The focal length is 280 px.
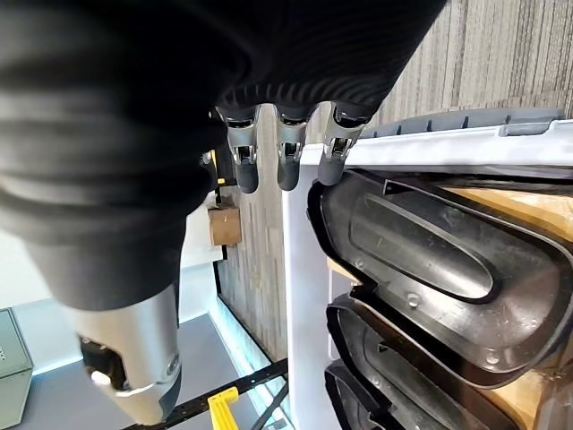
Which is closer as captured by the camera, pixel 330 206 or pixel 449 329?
pixel 449 329

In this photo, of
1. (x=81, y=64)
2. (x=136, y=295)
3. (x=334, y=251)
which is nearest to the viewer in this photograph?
(x=81, y=64)

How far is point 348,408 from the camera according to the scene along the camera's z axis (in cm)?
48.1

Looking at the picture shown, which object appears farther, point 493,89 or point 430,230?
point 493,89

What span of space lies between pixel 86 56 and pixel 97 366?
67 millimetres

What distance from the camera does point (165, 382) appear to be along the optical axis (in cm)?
7.9

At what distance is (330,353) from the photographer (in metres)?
0.52

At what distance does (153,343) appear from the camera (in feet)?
0.23

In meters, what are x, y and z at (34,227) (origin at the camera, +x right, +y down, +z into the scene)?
(-0.043, 0.000, 0.051)

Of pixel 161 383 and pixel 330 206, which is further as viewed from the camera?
pixel 330 206

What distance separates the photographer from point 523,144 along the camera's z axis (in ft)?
0.56

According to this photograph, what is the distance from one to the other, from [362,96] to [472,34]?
723mm

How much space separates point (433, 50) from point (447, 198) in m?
0.60

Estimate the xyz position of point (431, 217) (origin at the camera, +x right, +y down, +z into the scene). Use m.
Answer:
(0.153, -0.011, 0.275)

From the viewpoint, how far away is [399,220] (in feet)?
0.99

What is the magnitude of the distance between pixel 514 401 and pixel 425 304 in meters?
0.12

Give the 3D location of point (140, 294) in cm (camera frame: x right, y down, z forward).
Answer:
(-3.0, 1.5, 6.3)

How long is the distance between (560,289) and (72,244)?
0.29m

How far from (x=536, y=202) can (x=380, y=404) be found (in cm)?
33.7

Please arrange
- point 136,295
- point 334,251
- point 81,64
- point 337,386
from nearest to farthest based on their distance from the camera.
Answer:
point 81,64 < point 136,295 < point 334,251 < point 337,386

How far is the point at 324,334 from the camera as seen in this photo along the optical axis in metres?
0.51

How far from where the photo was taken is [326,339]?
515 millimetres

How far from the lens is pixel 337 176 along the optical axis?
0.564ft
